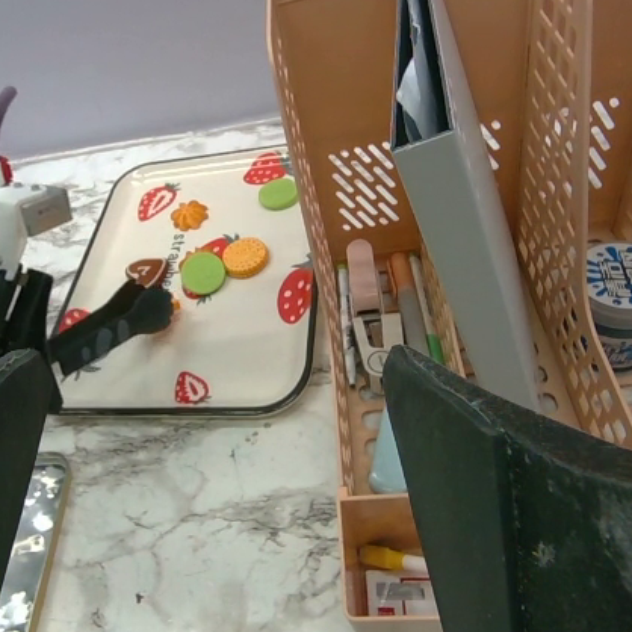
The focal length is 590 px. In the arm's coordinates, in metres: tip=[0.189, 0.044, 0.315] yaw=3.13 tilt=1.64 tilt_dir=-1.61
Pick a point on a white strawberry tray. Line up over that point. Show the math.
White strawberry tray: pixel (244, 356)
Spot straight below the gripper: (339, 608)
Gap right in the image ≈ -0.066 m
Gap up in the image ≈ 0.232 m
Image right, in the arm's axes = (cos(yaw), sin(yaw)) = (cos(3.13), sin(3.13)) = (-1.000, 0.012)
Image up, in the arm's axes = (-sin(yaw), cos(yaw)) = (-0.012, -1.000)
Move = gap right × image right + gap up × image up = -0.066 × (-1.000, 0.012) + 0.232 × (-0.012, -1.000) = (0.063, -0.233) m
Target = tip + move = (0.189, 0.044) + (0.063, -0.233) = (0.252, -0.189) m
Distance to move = √(0.063² + (-0.233)²) = 0.241 m
Lined up before moving (within 0.02 m)? 0.241 ≥ 0.02, so no
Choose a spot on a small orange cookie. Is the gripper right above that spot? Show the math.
Small orange cookie: pixel (180, 304)
Spot straight below the gripper: (339, 608)
Gap right in the image ≈ -0.130 m
Gap up in the image ≈ 0.309 m
Image right, in the arm's axes = (cos(yaw), sin(yaw)) = (cos(3.13), sin(3.13)) = (-1.000, 0.012)
Image up, in the arm's axes = (-sin(yaw), cos(yaw)) = (-0.012, -1.000)
Move = gap right × image right + gap up × image up = -0.130 × (-1.000, 0.012) + 0.309 × (-0.012, -1.000) = (0.126, -0.311) m
Target = tip + move = (0.189, 0.044) + (0.126, -0.311) = (0.315, -0.267) m
Distance to move = √(0.126² + (-0.311)²) = 0.336 m
Lined up (within 0.02 m)? 0.336 ≥ 0.02, so no
